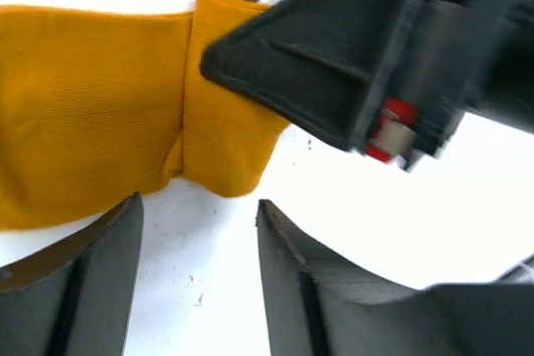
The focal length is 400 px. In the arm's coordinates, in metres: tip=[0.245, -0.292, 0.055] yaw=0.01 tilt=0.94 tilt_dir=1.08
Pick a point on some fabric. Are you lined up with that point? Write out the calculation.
Fabric: at (51, 112)
Where the gripper would land if lowered straight down: (152, 189)
Error right in the picture ~ -0.045 m
Error up in the picture ~ 0.034 m
Picture right, in the arm's axes = (cos(yaw), sin(yaw)) = (cos(0.01), sin(0.01)) = (1.000, 0.010)
Picture up, in the arm's axes = (-sin(yaw), cos(yaw)) = (-0.010, 1.000)
Move = error right * picture right + error up * picture up = -0.045 * (1.000, 0.010) + 0.034 * (-0.010, 1.000) = (-0.045, 0.034) m
New position = tip + move = (0.245, -0.292) + (-0.045, 0.034) = (0.200, -0.258) m
Length of the move = sqrt((-0.045)**2 + 0.034**2) = 0.056 m
Lined up (within 0.02 m)? 0.056 >= 0.02, so no
